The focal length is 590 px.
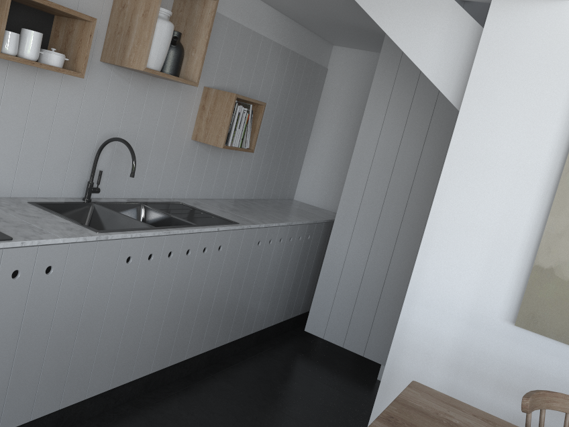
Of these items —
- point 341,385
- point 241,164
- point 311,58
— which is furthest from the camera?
point 311,58

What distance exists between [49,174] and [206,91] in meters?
1.24

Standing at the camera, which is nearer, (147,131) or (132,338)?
(132,338)

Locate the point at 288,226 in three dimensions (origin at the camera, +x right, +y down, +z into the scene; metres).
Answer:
(0.02, 0.09, 4.01)

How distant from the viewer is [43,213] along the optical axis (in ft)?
8.16

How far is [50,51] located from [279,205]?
8.72 ft

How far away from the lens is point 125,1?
9.06 ft

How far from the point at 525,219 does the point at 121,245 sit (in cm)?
172

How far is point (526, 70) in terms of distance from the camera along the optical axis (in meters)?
2.60

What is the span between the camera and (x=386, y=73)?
13.4 ft

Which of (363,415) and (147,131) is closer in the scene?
(147,131)

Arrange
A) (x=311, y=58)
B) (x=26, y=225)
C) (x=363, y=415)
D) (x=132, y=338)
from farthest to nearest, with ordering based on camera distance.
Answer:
(x=311, y=58) → (x=363, y=415) → (x=132, y=338) → (x=26, y=225)

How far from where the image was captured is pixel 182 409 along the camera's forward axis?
9.92 feet

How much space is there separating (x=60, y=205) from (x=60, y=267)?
61 cm

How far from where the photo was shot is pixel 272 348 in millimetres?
4186

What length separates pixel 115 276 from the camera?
100 inches

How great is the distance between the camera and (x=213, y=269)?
3294 mm

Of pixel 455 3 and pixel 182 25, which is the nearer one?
pixel 455 3

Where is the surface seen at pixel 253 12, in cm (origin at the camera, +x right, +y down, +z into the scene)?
(-21, -135, 392)

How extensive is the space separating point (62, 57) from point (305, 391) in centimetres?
239

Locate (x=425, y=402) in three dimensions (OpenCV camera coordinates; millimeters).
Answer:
(371, 498, 1640)

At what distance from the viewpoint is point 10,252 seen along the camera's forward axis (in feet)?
6.56

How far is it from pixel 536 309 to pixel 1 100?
240 centimetres
